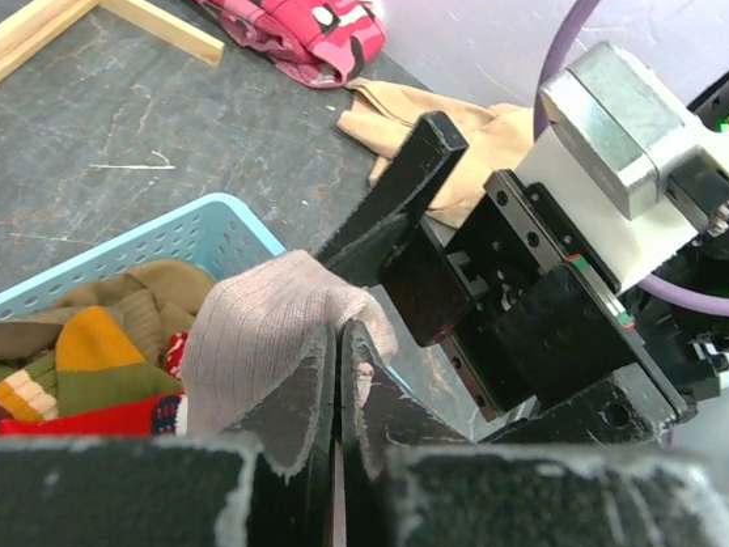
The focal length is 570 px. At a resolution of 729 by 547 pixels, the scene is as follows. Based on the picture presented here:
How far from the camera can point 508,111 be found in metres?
0.60

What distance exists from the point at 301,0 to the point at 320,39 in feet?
0.21

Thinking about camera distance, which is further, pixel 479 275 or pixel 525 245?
pixel 479 275

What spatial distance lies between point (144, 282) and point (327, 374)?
314mm

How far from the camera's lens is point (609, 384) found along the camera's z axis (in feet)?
0.57

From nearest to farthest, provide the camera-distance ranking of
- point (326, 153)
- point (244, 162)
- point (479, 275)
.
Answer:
point (479, 275) → point (244, 162) → point (326, 153)

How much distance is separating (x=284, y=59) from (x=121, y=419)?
0.44 metres

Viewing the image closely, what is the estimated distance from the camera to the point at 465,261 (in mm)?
242

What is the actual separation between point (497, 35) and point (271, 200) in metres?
0.36

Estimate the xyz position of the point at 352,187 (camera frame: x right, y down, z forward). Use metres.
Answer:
(-0.013, -0.087, 0.571)

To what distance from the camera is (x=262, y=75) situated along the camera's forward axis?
1.977 feet

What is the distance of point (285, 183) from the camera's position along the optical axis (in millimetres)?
539

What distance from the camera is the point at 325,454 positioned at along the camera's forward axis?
6.9 cm

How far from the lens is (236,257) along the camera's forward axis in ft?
1.37

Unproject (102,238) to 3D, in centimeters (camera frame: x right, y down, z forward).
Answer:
(-20.6, -2.7, 43.6)

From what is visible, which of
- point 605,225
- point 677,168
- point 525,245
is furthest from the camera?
point 525,245

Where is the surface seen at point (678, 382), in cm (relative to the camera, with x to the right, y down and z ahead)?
(21.7, 7.5, 39.7)

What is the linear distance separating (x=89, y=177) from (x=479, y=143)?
1.230 ft

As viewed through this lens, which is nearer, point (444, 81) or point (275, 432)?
point (275, 432)

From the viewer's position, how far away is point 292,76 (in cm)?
61.9

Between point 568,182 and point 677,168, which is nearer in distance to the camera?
point 677,168

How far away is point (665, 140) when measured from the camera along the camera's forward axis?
5.85 inches

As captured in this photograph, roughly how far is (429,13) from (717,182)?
632 mm
